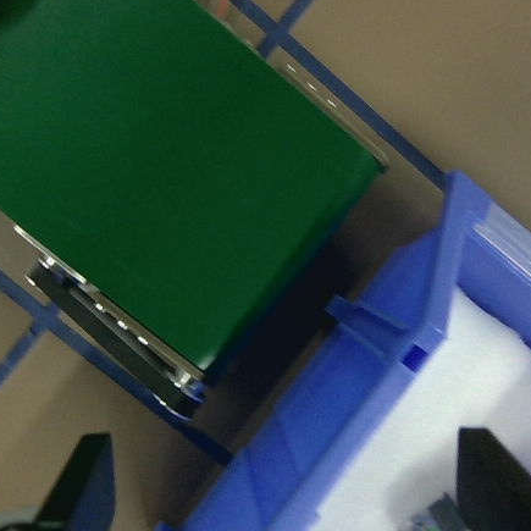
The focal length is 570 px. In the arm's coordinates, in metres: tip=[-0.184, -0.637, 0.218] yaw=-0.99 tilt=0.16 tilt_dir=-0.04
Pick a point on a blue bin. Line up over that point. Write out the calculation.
Blue bin: at (274, 487)
Going straight down, the gripper lands at: (237, 348)
Offset right in the image ≈ 0.014 m
Offset up in the image ≈ -0.064 m
Image right, in the arm's axes = (cos(yaw), sin(yaw)) = (cos(-0.99), sin(-0.99)) = (0.549, -0.836)
Image up, in the arm's axes = (-sin(yaw), cos(yaw)) = (0.836, 0.549)
Move = offset right × image right + offset up × image up = 0.014 × (0.549, -0.836) + (-0.064) × (0.836, 0.549) = (-0.046, -0.047) m
Target = tip + move = (-0.184, -0.637) + (-0.046, -0.047) = (-0.230, -0.684) m
Distance to move = √((-0.046)² + (-0.047)²) = 0.066 m
Already lined up (within 0.02 m)? 0.066 ≥ 0.02, so no
